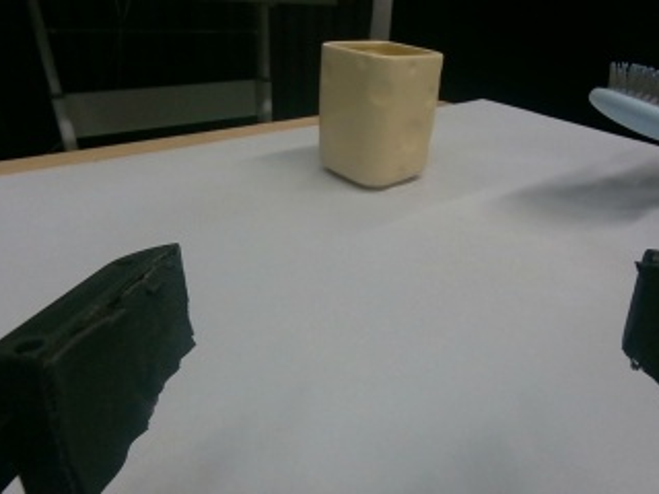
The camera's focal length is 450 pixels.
Distance of the cup from the lens? Report lengths in centimetres. A rough figure will do. Say it as you would aloud. If something is missing from the image, reply "missing".
thirty-five centimetres
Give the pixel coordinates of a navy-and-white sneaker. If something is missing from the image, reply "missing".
missing
